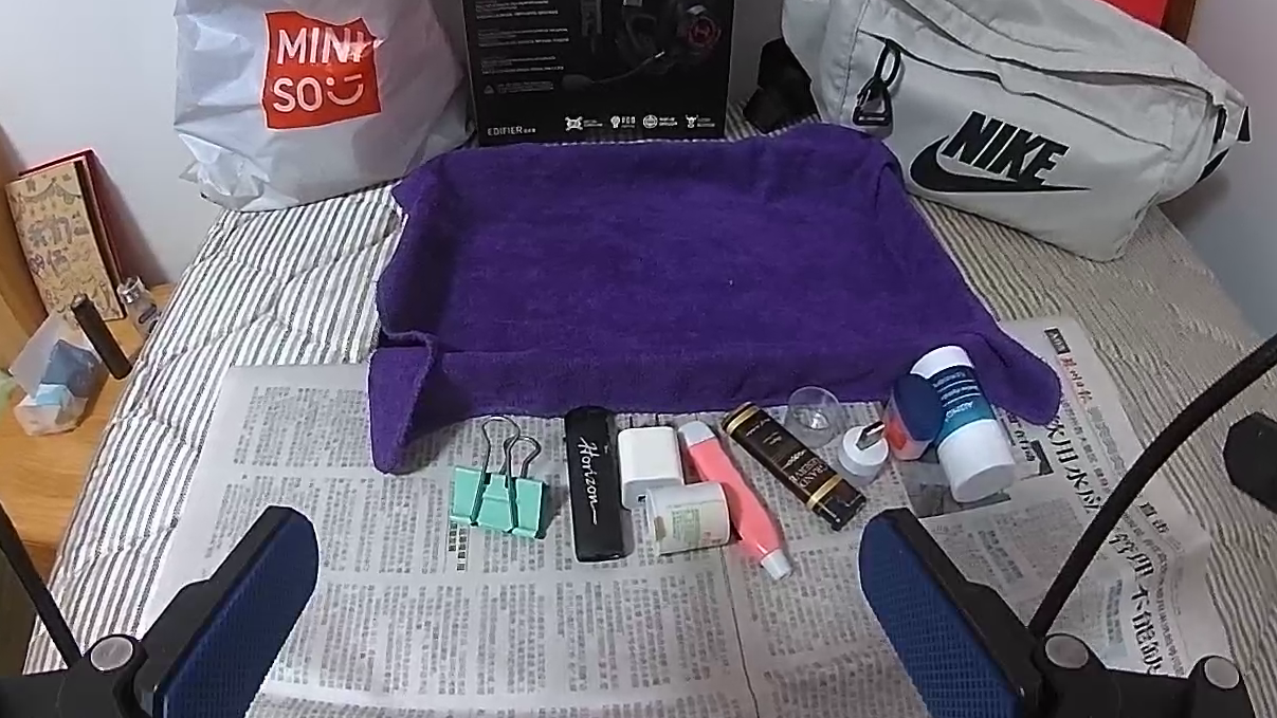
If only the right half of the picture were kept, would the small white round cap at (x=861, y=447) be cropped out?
no
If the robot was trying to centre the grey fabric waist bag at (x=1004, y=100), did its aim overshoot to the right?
no
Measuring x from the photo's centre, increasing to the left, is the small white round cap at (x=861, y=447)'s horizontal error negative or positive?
negative
